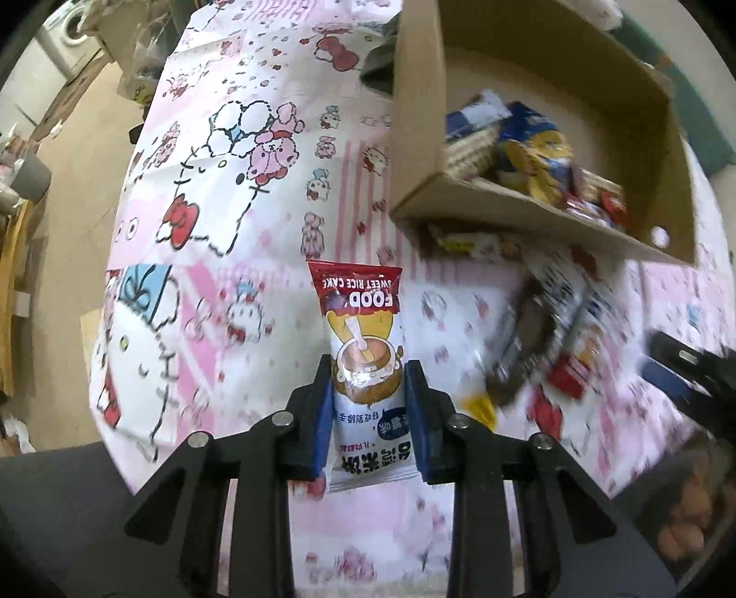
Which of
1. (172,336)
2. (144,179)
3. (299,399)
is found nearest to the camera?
(299,399)

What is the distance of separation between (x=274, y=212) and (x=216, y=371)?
0.344 feet

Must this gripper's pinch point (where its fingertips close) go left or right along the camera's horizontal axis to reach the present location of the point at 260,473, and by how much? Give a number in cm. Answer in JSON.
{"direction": "left", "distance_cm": 2.6}

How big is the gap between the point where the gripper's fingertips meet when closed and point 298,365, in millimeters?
49

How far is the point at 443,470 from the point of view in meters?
0.063

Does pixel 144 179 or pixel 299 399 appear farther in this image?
pixel 144 179

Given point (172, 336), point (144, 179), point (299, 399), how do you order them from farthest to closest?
point (144, 179) → point (172, 336) → point (299, 399)

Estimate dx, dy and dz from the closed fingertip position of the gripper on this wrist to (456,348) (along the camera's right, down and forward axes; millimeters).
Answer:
(55, -1, 41)

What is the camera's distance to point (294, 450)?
0.068 metres

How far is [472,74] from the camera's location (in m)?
0.179

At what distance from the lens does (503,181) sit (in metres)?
0.172

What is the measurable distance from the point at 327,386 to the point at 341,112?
0.201 meters

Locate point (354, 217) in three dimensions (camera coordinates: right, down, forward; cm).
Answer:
(-1.0, -4.9, 17.5)

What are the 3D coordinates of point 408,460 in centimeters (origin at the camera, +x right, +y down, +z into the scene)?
(1.6, 7.1, 10.7)

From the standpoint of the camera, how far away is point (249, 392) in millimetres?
150

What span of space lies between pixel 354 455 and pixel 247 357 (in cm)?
9.0

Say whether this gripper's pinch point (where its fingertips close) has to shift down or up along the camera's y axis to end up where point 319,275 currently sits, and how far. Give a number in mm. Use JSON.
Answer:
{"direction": "up", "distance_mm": 43}

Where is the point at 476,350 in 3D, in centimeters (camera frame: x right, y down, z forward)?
(6.9, 3.6, 17.3)

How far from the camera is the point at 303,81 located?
7.52 inches

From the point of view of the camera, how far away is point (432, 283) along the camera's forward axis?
17.8 centimetres

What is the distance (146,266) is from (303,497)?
0.182m

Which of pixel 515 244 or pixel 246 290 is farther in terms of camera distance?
pixel 515 244

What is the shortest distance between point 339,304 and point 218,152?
16.1cm

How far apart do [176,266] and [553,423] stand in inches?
11.54

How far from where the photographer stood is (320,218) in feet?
0.558

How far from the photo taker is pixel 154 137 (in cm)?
18.1
